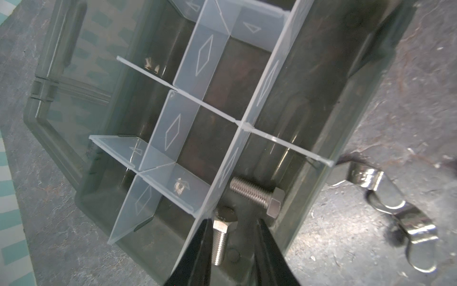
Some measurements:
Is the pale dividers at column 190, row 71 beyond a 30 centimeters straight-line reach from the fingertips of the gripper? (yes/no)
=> no
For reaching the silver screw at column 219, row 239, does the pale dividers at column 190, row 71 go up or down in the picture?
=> down
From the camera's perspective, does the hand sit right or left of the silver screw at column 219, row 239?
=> right
